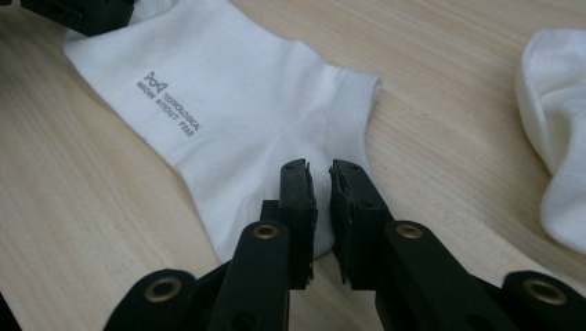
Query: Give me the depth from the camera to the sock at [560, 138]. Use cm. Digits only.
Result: 9.9
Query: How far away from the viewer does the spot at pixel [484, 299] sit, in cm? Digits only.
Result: 4.9
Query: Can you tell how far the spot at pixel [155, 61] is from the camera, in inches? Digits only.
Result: 5.6
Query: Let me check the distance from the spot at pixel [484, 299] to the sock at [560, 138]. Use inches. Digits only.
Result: 3.2
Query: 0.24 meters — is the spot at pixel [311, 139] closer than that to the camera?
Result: yes
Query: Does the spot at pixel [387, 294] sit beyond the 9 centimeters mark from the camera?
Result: no
